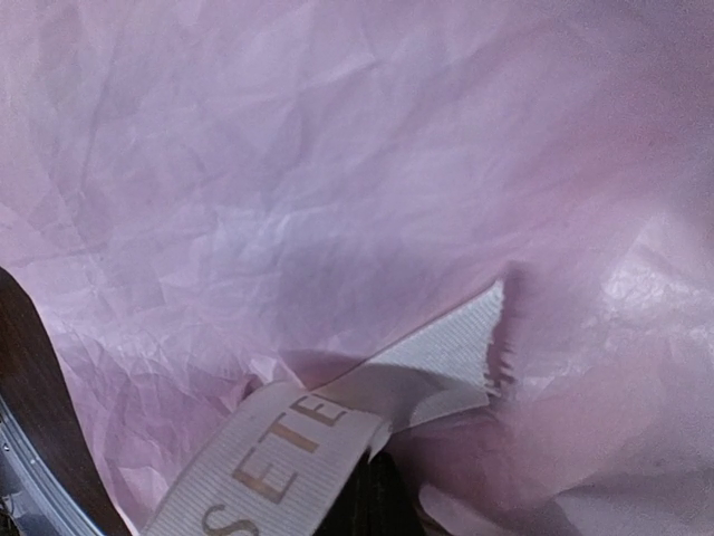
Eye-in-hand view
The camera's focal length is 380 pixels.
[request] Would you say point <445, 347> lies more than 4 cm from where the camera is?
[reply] Yes
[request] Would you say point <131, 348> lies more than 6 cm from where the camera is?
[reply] Yes
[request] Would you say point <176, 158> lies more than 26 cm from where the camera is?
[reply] No
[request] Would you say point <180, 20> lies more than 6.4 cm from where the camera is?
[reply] Yes
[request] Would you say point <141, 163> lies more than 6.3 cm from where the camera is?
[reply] Yes
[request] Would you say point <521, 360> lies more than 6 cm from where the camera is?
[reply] Yes
